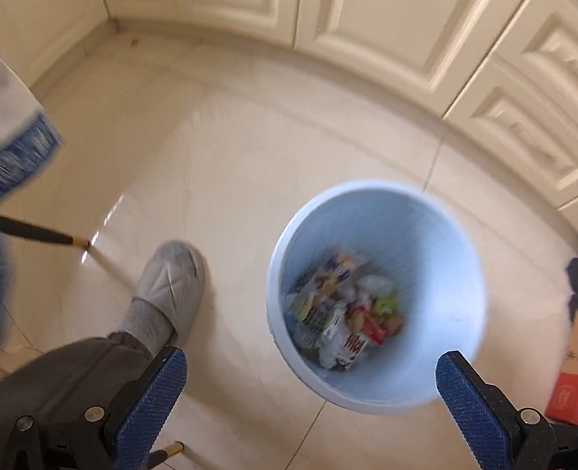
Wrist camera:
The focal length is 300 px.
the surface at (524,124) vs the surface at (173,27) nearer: surface at (524,124)
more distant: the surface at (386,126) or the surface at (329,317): surface at (386,126)
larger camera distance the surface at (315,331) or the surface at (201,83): surface at (201,83)
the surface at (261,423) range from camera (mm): 442
